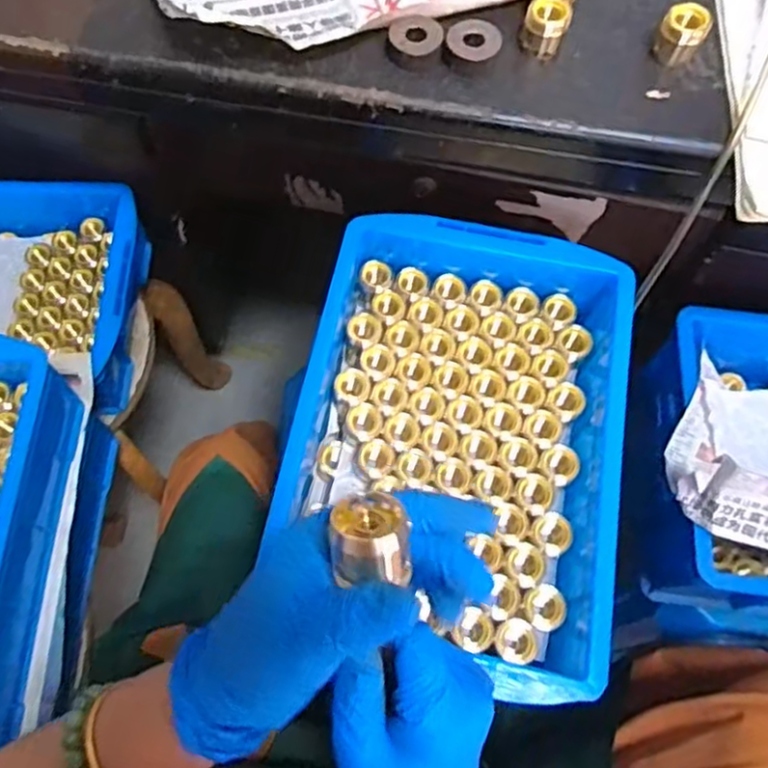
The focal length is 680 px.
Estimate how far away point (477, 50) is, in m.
0.50
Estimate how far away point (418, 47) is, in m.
0.50
